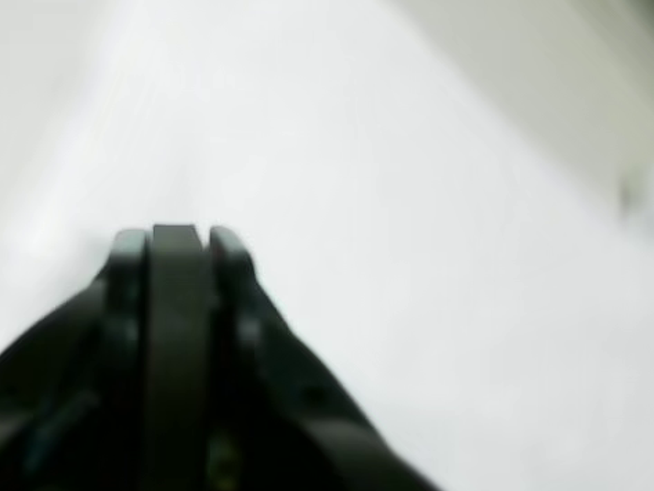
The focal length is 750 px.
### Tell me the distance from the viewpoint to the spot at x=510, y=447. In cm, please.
Roughly 36.5 centimetres.

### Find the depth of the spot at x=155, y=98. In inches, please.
10.8 inches, roughly.

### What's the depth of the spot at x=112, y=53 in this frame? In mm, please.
265 millimetres, roughly.

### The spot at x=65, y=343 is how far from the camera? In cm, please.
Close to 9.0 centimetres.

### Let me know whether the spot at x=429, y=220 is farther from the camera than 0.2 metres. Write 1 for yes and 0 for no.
1

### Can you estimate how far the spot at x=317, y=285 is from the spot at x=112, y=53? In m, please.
Close to 0.119 metres.

